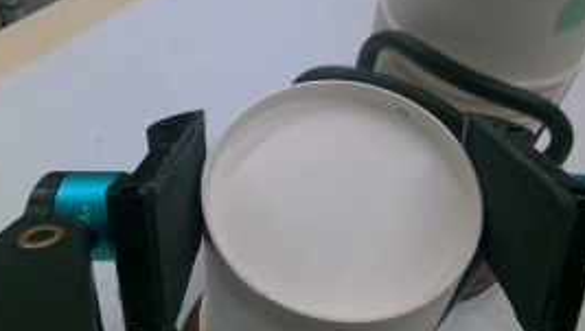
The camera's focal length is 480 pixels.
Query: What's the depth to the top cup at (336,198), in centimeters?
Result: 8.8
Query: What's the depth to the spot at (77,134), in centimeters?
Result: 27.8
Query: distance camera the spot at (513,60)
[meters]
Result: 0.134
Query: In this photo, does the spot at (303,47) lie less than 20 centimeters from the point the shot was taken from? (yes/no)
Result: No.
